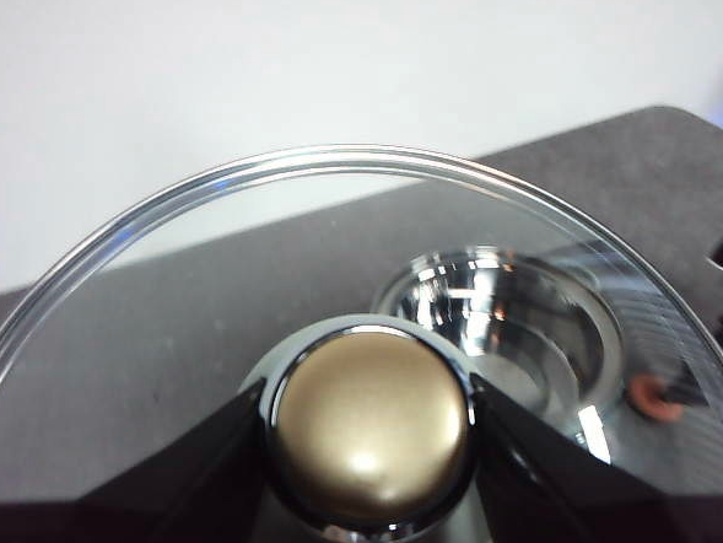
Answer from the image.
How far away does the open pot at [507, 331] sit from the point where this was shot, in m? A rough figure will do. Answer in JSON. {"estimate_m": 0.63}
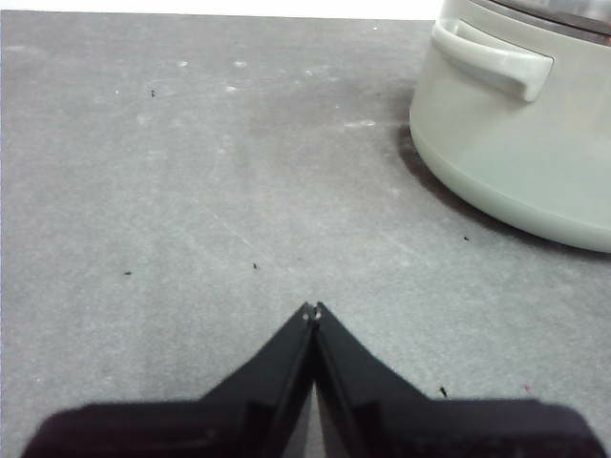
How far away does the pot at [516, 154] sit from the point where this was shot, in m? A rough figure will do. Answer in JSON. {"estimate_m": 0.26}
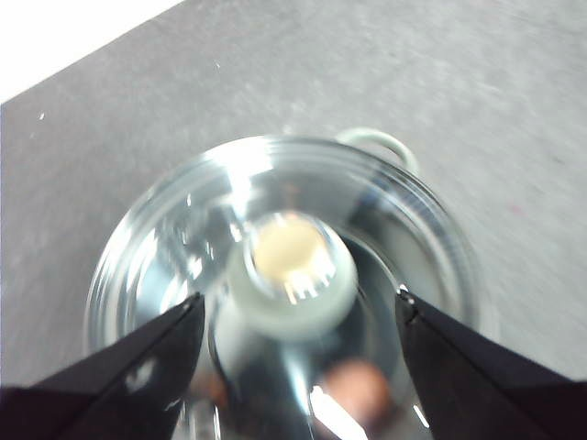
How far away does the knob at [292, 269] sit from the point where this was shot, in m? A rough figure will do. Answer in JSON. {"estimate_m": 0.21}
